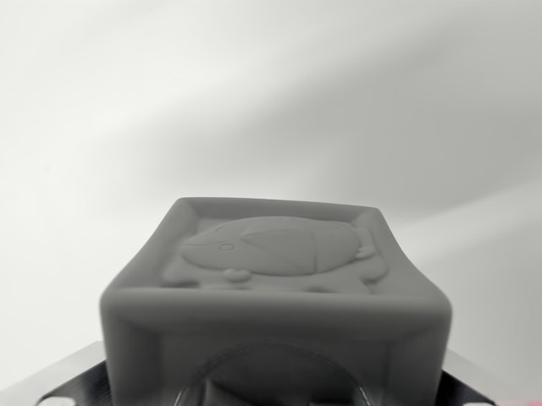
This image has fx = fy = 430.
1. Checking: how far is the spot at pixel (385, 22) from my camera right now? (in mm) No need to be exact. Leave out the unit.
184
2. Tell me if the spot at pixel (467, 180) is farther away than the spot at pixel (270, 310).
yes
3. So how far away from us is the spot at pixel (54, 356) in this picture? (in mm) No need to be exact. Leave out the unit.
232
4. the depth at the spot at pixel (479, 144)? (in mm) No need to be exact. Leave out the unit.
198
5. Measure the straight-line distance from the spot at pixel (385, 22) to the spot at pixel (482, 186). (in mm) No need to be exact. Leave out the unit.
88
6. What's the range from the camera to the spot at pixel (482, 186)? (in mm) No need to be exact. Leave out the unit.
203
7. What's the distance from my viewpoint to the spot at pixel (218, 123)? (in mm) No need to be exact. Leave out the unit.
196
